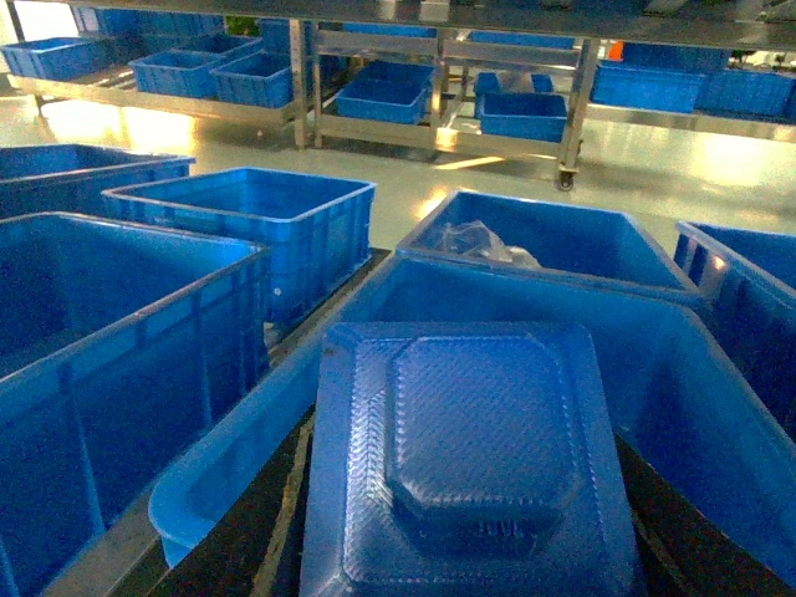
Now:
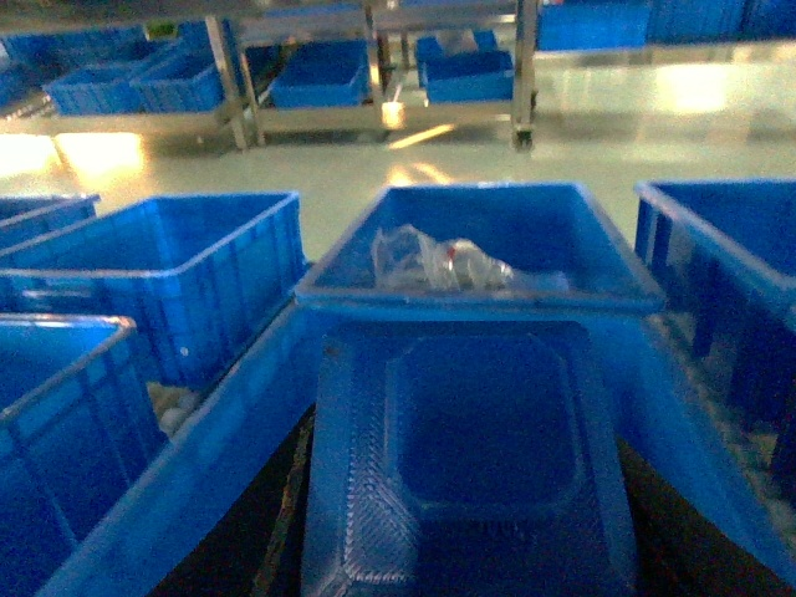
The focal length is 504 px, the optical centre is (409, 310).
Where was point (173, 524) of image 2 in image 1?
hidden
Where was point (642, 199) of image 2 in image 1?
[682, 234]
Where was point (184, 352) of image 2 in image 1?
[277, 292]
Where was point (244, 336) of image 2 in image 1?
[321, 292]
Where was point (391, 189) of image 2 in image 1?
[459, 193]
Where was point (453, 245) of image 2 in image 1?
[509, 249]
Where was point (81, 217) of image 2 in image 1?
[178, 174]
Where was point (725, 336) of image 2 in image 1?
[745, 347]
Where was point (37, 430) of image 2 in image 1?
[203, 307]
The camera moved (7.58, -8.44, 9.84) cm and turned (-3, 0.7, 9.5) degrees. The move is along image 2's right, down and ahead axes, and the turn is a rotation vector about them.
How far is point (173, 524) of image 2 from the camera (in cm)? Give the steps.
In image 1: hidden, so can't triangulate
Depth ≈ 29.1 cm
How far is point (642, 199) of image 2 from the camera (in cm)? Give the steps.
In image 1: (682, 234)
Lens distortion: small
Without the rotation = (682, 234) rotated by (3, -0.7, -9.5) degrees = (659, 164)
Shift in y = 164 − 199 = -35 px
Pixels from centre = 164 − 310 = -146 px
Depth = (focal length × move down − pixels from centre × move ahead) / shift = (504 × (-8.44) − (-146) × 9.84) / (-35) = (-4253.76 − (-1436.64)) / (-35) = -2817.12 / (-35) = 80.5 cm
